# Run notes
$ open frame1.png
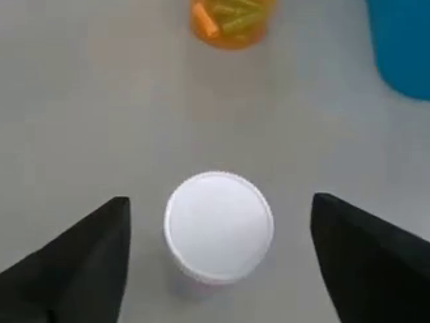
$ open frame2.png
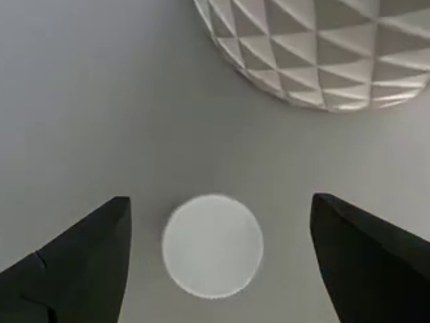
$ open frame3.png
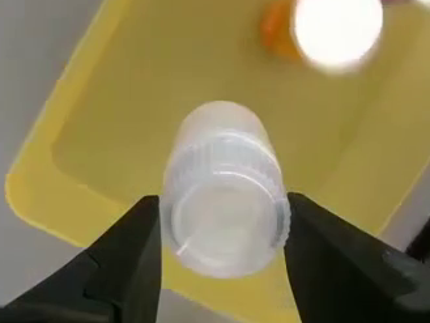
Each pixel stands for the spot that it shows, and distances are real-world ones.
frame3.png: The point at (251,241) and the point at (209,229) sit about one centimetre from each other.
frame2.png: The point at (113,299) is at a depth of nine centimetres.
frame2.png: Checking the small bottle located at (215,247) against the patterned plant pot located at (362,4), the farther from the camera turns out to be the small bottle.
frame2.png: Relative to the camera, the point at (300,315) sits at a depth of eighteen centimetres.
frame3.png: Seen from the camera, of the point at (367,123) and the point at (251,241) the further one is the point at (367,123).
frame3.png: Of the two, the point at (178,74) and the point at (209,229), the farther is the point at (178,74).
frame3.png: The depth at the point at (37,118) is twenty-six centimetres.
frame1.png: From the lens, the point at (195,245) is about ten centimetres away.
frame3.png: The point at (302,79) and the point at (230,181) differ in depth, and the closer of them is the point at (230,181).
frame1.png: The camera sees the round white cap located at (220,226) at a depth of ten centimetres.
